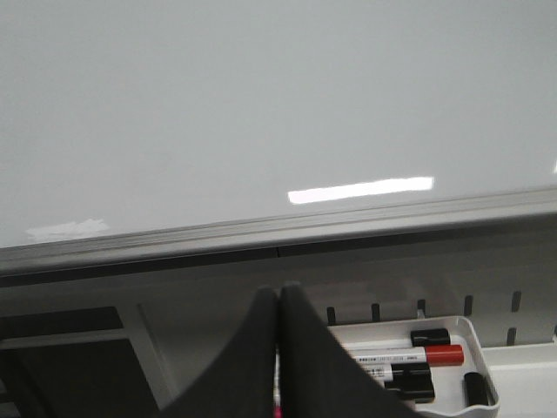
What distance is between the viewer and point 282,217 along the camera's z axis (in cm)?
30.0

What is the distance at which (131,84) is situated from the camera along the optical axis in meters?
0.32

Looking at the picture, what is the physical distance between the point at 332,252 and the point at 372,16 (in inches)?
6.48

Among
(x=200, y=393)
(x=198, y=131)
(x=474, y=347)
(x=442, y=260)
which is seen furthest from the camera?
(x=474, y=347)

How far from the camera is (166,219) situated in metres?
0.31

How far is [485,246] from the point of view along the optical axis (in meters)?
0.30

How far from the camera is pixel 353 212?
0.29m

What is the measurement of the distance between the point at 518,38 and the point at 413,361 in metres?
0.25

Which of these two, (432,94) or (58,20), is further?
(58,20)

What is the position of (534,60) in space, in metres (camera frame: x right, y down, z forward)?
(0.164, -0.090, 0.279)

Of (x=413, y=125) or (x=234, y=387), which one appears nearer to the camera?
(x=234, y=387)

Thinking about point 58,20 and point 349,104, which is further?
point 58,20

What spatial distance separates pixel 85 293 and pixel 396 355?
10.57 inches

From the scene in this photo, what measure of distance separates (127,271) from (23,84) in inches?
6.48

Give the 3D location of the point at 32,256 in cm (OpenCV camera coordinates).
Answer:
(-18.6, 4.2, 32.2)

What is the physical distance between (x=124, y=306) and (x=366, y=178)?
23.8 cm

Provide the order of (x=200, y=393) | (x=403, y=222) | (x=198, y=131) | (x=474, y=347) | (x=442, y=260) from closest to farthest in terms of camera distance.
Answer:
(x=200, y=393)
(x=403, y=222)
(x=198, y=131)
(x=442, y=260)
(x=474, y=347)

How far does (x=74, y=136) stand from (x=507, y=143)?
0.31 m

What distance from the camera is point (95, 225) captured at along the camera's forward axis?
318mm

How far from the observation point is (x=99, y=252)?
31.4 centimetres

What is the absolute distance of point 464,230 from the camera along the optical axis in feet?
0.94

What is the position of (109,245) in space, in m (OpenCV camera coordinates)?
(-0.127, 0.033, 0.315)

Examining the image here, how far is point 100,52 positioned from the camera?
0.32 meters
